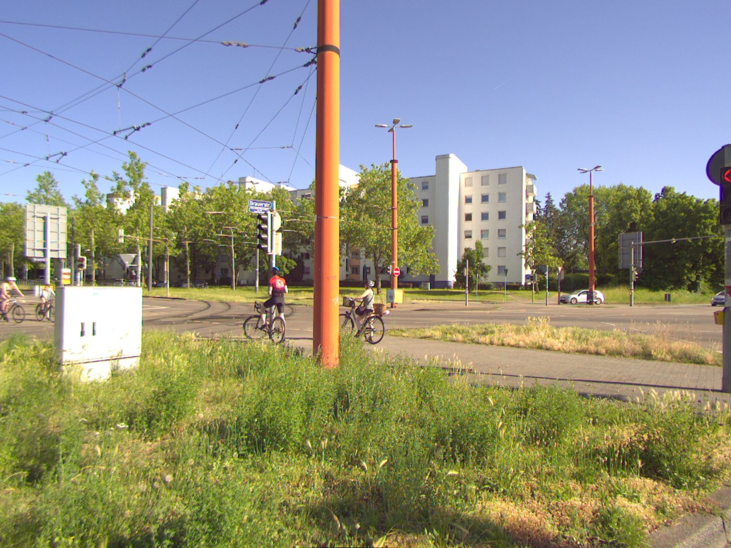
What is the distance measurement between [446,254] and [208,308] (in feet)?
164

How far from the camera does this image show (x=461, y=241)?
74145mm

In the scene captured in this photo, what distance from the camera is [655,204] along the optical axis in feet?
209

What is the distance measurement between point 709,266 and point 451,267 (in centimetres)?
3902

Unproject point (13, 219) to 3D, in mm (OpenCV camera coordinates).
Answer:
(-47972, -7134, 59719)

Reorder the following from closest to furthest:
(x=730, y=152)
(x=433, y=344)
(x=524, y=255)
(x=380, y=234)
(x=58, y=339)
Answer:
1. (x=58, y=339)
2. (x=730, y=152)
3. (x=433, y=344)
4. (x=380, y=234)
5. (x=524, y=255)

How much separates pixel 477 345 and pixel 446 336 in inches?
75.3

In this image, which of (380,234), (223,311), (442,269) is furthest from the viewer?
(442,269)

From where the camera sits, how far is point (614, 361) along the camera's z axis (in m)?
8.98

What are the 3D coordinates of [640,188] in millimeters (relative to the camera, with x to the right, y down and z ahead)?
(46156, -13764, 77200)

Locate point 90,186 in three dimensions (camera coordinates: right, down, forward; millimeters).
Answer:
(-30960, -9431, 49652)

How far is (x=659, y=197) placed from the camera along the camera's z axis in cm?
7716

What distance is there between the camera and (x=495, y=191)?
71931 millimetres

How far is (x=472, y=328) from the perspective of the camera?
41.6 ft

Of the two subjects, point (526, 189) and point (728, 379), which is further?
point (526, 189)

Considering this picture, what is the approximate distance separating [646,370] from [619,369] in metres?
0.47

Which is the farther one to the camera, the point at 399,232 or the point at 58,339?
the point at 399,232

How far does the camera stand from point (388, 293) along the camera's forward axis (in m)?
31.8

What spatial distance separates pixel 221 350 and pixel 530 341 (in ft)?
24.8

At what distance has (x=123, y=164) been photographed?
145ft

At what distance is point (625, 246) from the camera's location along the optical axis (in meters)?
42.7

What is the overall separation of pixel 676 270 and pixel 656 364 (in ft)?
197

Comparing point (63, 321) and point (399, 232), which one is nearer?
point (63, 321)
